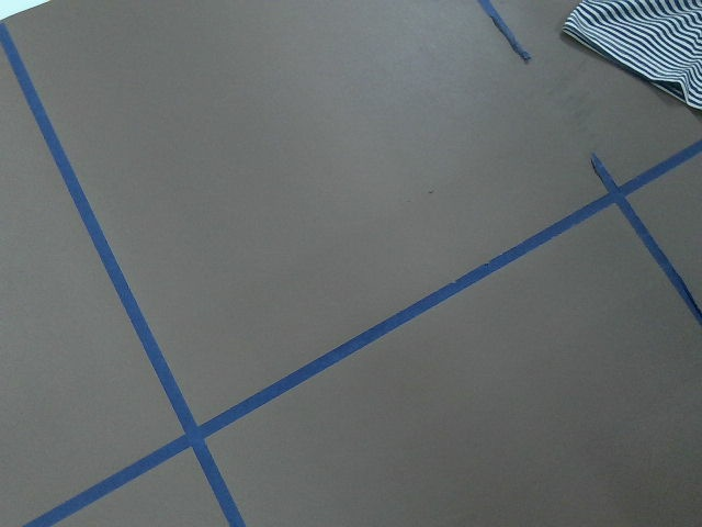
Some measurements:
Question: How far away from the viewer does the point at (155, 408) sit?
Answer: about 0.386 m

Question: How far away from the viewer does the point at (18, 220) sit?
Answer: about 0.411 m

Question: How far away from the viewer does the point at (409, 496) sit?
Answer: about 0.383 m

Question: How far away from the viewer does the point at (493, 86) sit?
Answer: about 0.464 m

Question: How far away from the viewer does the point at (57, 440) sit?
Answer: about 0.377 m

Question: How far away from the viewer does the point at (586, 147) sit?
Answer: about 0.456 m

